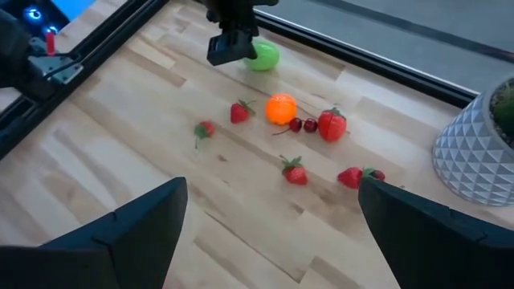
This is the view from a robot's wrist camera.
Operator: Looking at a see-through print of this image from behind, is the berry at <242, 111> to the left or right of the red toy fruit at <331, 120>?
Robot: right
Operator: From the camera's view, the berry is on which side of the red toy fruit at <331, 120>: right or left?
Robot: left
